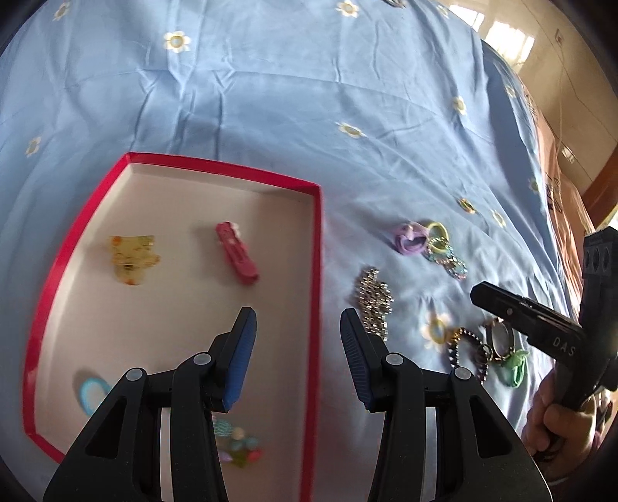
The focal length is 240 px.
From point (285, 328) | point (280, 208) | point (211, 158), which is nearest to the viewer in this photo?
point (285, 328)

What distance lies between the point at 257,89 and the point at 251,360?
14.94 inches

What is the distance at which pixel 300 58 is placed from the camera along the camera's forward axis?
0.313m

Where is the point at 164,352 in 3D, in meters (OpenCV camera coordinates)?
(-0.094, 0.069, 0.138)

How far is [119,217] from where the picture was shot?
17.7 cm

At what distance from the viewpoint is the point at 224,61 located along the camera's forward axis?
11.06 inches

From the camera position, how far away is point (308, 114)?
0.328 metres

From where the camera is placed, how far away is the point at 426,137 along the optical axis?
1.258 ft

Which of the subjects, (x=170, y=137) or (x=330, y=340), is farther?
(x=170, y=137)

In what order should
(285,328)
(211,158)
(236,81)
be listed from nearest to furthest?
(285,328) → (211,158) → (236,81)

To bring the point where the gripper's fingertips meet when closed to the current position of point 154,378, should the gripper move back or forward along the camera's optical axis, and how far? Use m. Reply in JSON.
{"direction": "back", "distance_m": 0.063}

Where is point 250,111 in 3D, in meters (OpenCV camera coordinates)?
(-0.071, -0.213, 0.306)

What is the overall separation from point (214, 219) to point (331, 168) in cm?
14.5

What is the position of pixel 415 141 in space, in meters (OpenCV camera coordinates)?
(0.217, -0.209, 0.370)

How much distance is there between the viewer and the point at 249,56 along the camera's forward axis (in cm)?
29.0

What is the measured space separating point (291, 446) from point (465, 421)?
4.98 inches

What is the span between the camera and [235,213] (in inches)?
8.42

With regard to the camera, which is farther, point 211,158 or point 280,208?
point 211,158

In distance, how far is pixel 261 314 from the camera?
0.172 m

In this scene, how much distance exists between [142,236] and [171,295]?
50 mm

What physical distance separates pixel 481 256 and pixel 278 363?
0.293 meters

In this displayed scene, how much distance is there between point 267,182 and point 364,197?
4.32 inches

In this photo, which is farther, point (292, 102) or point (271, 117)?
point (292, 102)

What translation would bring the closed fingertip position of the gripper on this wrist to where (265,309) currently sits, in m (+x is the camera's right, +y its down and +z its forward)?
(-0.024, 0.008, 0.045)

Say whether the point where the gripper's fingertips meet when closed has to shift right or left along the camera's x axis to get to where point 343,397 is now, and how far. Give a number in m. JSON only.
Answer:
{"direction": "right", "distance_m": 0.033}

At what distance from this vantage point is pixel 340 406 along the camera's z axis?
0.144 metres

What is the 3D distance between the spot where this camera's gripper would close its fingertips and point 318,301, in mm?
34
